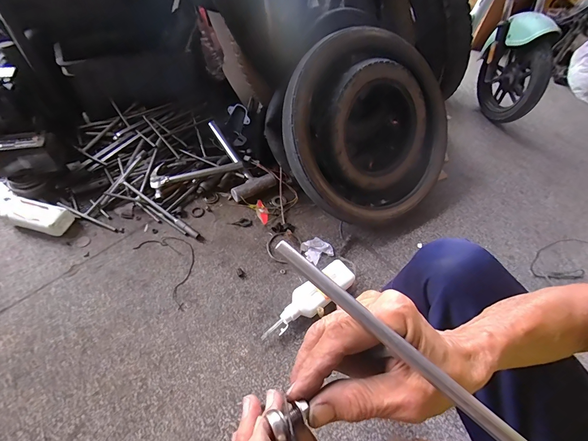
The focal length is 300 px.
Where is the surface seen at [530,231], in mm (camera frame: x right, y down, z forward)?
(814, 36, 1022)

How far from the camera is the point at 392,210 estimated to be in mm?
921

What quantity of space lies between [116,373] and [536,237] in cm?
129.7

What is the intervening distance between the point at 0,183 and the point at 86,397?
77.5cm

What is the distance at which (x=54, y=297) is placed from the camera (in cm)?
74.0

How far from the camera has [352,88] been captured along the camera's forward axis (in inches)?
32.42

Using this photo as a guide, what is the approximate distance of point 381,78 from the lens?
903 millimetres

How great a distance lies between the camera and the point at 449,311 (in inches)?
13.44

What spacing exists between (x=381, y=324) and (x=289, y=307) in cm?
58.6

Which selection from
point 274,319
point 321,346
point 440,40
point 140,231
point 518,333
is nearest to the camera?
point 321,346

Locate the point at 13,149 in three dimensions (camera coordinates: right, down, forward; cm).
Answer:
(-78.6, -20.0, 83.4)

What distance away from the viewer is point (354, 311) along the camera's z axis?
0.176 m

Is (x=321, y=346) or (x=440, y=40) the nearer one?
(x=321, y=346)

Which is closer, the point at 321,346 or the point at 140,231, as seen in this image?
the point at 321,346

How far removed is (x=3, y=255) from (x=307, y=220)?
32.97 inches

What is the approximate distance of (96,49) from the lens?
1.028m

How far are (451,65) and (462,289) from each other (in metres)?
0.976

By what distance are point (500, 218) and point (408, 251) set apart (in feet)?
1.346

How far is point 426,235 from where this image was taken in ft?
3.138

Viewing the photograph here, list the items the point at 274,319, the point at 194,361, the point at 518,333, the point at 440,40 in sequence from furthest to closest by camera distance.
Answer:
the point at 440,40, the point at 274,319, the point at 194,361, the point at 518,333

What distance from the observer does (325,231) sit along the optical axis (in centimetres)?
92.1

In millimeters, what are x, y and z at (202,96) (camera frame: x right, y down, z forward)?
(-350, -474, 1135)

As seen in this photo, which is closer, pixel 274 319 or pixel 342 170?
pixel 274 319
